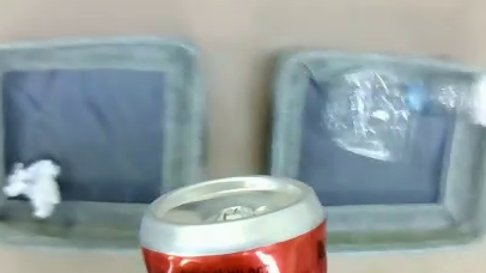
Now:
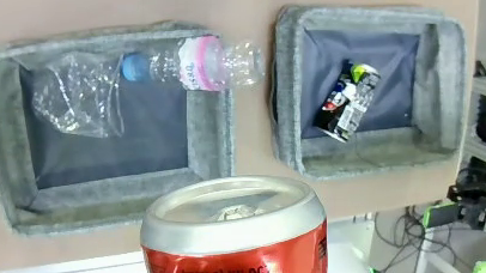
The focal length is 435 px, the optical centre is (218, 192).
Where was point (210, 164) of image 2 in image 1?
[464, 203]
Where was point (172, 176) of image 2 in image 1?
[425, 211]
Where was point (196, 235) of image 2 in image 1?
moved
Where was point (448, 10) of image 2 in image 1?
out of view
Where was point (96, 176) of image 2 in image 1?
[355, 202]
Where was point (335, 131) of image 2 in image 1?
out of view
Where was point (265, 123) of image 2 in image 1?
out of view
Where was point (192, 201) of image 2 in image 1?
moved
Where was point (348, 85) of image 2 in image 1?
out of view
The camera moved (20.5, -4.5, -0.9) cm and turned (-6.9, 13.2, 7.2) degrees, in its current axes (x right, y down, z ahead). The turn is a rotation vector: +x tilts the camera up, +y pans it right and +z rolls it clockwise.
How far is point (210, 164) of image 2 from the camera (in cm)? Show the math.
In image 1: (464, 203)
Lens distortion: too large to triangulate
Estimated depth ≈ 57.3 cm
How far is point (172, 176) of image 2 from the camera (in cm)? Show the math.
In image 1: (425, 211)
Lens distortion: too large to triangulate
Estimated depth ≈ 58.7 cm
